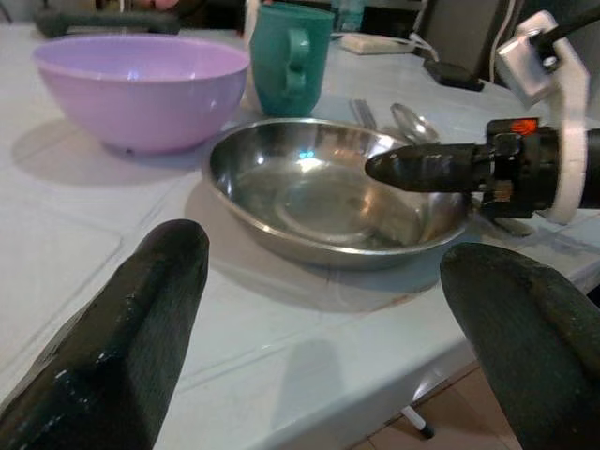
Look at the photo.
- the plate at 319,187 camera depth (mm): 262
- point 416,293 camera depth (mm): 193
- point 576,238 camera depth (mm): 256
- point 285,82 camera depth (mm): 320
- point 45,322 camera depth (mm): 153
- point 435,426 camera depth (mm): 874
